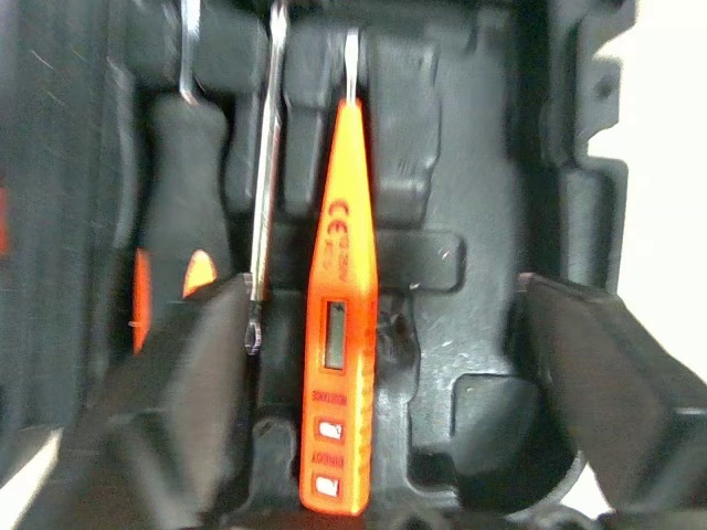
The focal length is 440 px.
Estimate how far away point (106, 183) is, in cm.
10.9
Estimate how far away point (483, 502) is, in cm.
12.5
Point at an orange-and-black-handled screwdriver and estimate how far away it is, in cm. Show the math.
Position in the image: (343, 295)
Opposite edges: (311, 271), (376, 273)
Size in the image = sqrt((376 - 311)**2 + (273 - 271)**2) = 65 px
Actual size ~ 1.7 cm
Distance = focal length * actual size / size in the image = 440 * 1.7 / 65 = 11.5 cm
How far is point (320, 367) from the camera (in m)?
0.11
